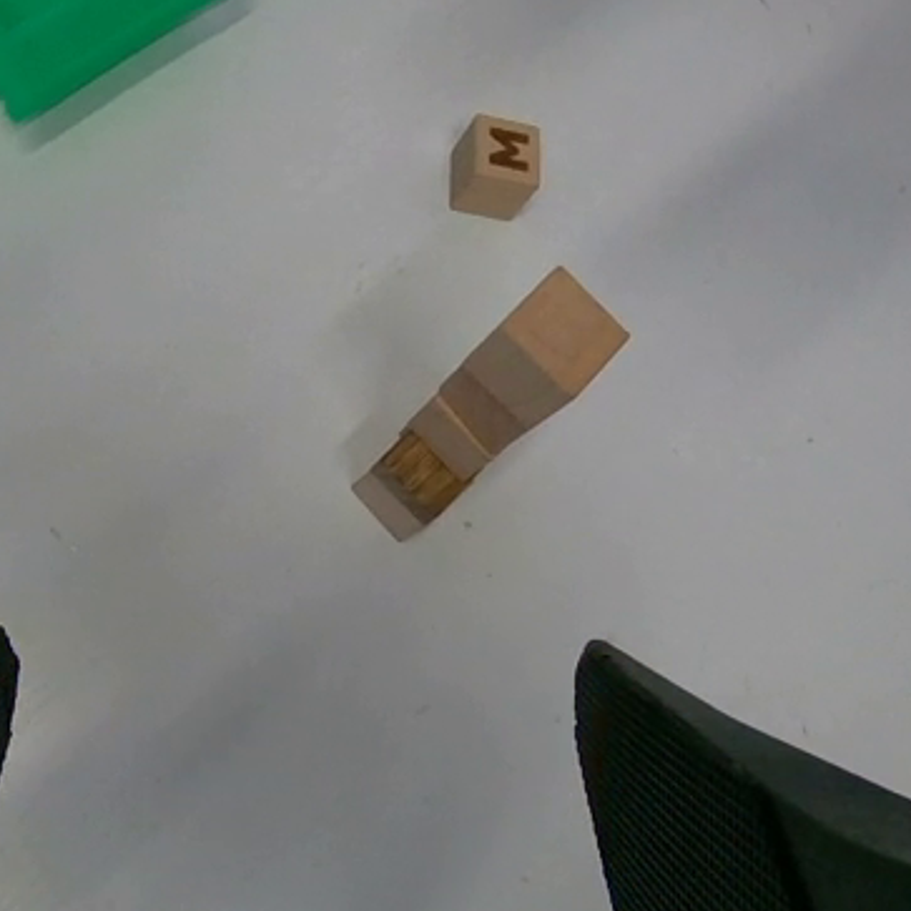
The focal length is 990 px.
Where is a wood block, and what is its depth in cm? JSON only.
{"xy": [558, 337], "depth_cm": 27.6}
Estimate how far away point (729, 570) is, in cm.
43.5
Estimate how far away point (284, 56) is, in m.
0.43
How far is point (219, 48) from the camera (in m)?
0.42
